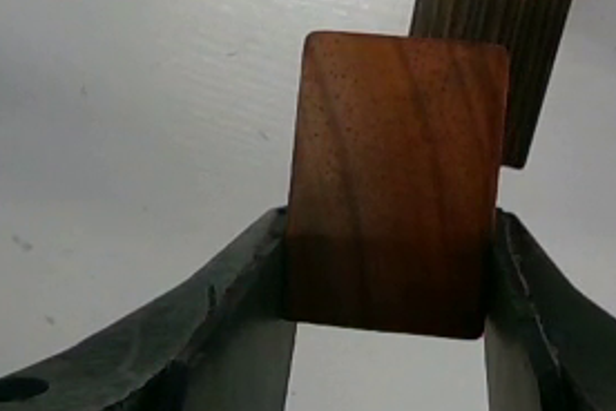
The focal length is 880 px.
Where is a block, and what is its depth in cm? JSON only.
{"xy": [400, 115], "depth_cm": 12.7}
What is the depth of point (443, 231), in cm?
12.8
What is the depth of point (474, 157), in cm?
12.7
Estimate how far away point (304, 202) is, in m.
0.130
